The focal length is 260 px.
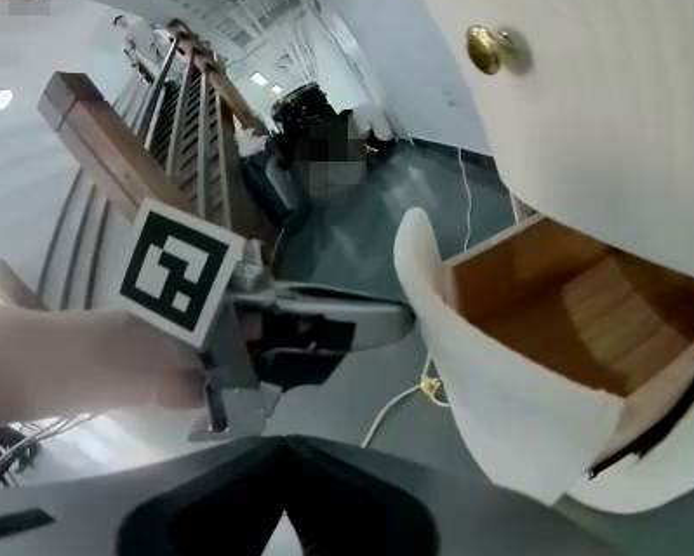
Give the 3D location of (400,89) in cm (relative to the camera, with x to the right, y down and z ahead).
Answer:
(49.0, -150.2, 194.5)

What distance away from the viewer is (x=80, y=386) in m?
0.10

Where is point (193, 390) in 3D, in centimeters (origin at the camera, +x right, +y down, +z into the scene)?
(-9.5, 7.2, 13.8)

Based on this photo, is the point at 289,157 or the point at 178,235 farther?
the point at 289,157

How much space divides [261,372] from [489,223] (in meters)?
1.09

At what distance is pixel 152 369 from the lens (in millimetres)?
124

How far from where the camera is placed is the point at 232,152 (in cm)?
183.5

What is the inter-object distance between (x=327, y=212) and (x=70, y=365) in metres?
2.11

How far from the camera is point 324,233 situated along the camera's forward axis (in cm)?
180.2

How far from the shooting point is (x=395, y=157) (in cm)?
250.9

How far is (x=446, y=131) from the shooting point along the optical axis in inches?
64.08

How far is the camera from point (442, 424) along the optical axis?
0.56 m

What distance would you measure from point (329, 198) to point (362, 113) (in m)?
1.32

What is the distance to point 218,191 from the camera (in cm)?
141.2

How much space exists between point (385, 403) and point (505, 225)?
78.3 centimetres

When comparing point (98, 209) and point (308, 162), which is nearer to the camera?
point (98, 209)

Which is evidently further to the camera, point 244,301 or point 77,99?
point 77,99

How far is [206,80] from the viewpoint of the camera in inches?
68.91

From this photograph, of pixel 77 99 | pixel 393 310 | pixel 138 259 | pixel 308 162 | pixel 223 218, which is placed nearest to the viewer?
pixel 138 259

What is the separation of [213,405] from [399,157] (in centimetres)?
268.6

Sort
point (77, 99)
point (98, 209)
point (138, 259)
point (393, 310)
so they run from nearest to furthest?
point (138, 259), point (393, 310), point (77, 99), point (98, 209)

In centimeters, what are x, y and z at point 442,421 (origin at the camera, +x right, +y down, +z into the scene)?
(23.4, 32.2, 56.1)

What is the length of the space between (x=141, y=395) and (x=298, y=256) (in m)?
1.59
